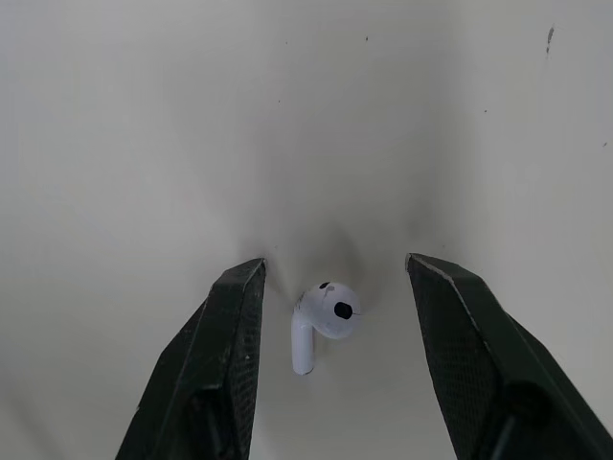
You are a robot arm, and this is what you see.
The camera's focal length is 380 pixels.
The earbud at pixel [324, 321] lies at roughly 4 in from the camera.
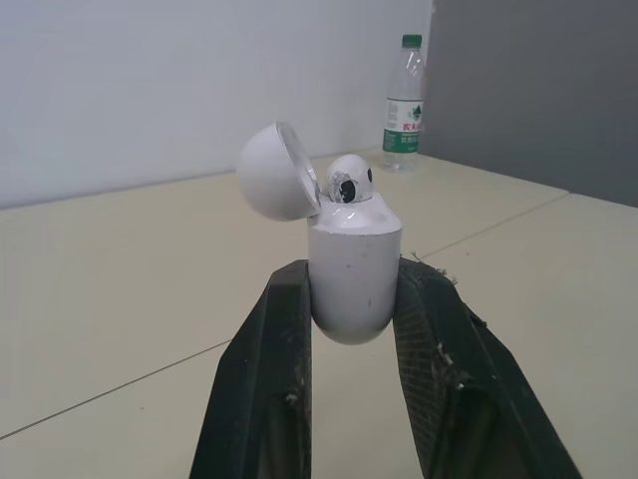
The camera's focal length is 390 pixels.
The case at pixel [351, 270] lies at roughly 3 in from the camera.
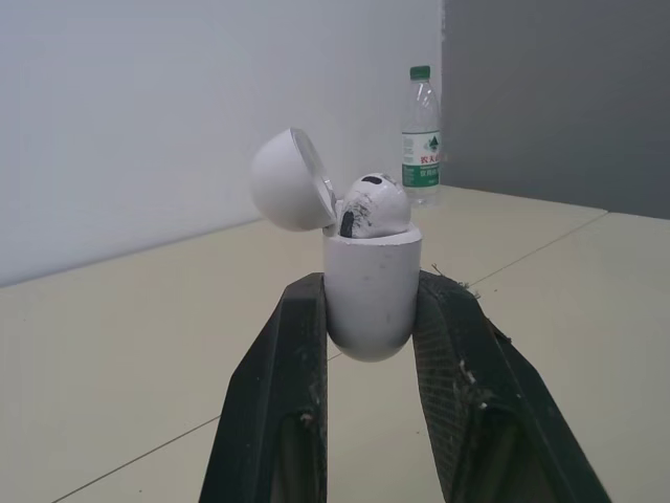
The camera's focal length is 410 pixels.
The spot at [396, 342] lies at roughly 3 in from the camera.
